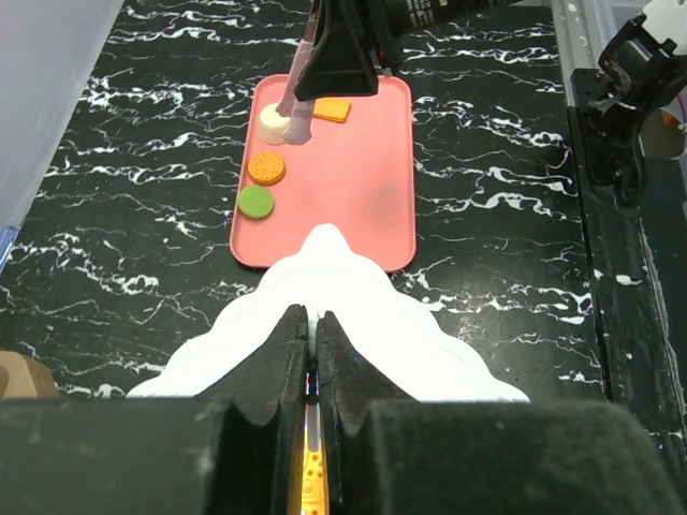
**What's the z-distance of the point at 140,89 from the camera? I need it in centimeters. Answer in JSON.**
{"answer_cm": 67.6}

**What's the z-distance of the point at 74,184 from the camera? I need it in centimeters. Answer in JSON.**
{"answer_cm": 60.1}

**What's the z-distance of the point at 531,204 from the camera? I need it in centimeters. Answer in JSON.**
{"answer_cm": 59.1}

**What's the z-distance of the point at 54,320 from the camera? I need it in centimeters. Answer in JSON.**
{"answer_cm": 51.8}

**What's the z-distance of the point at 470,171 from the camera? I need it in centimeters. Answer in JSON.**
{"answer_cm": 61.3}

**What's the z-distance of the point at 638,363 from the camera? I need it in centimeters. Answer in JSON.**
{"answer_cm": 50.5}

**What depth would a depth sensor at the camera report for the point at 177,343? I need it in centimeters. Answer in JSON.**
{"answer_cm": 50.8}

